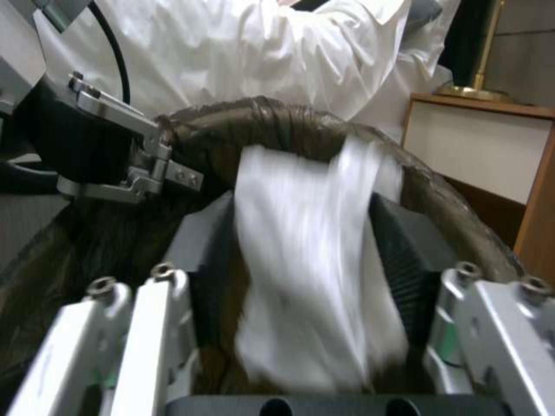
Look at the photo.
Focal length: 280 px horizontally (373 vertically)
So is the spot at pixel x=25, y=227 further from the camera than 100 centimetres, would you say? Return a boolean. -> false
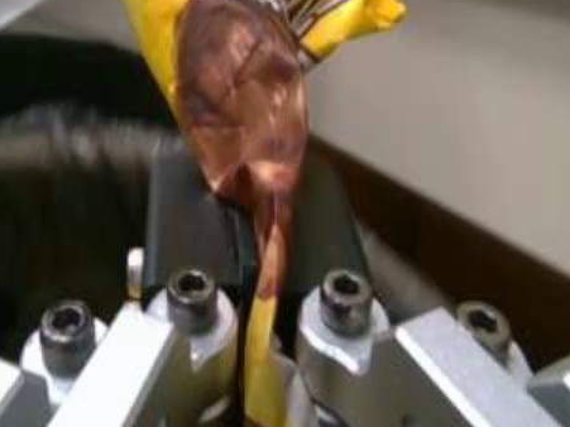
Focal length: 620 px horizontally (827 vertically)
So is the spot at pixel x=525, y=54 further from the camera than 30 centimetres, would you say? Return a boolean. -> true
